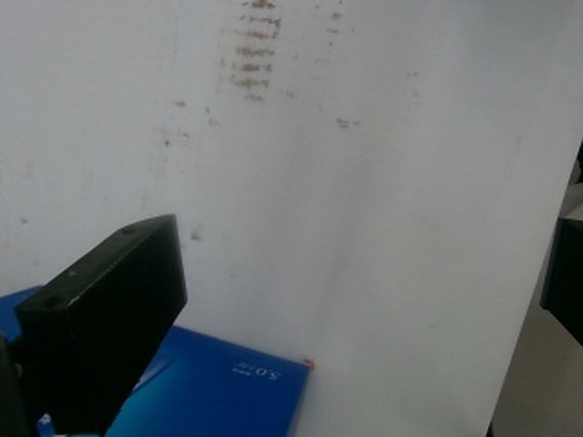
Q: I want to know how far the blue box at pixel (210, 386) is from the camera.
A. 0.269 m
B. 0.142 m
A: A. 0.269 m
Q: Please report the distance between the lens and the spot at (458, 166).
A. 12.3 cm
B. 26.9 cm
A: B. 26.9 cm
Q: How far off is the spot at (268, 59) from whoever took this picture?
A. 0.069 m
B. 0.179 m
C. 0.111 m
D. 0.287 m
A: D. 0.287 m
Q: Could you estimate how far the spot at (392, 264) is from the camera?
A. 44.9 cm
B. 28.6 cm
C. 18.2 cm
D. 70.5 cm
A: B. 28.6 cm
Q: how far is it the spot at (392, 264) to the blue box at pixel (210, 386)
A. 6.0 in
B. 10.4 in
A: A. 6.0 in
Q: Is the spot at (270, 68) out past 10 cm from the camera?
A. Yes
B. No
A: A. Yes
